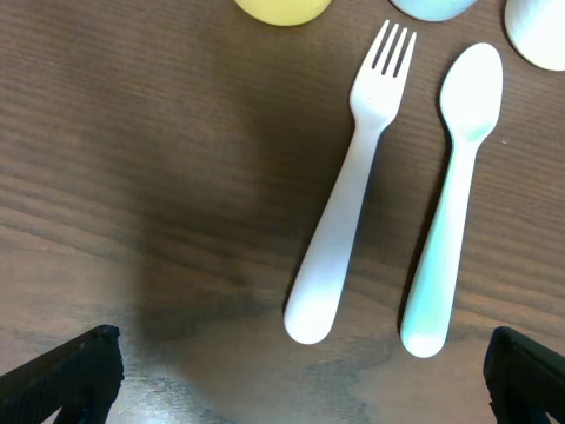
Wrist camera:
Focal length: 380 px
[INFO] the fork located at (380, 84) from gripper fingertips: 145mm
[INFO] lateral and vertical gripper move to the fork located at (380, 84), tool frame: 42mm to the right; 46mm up
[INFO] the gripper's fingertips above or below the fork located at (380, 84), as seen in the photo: below
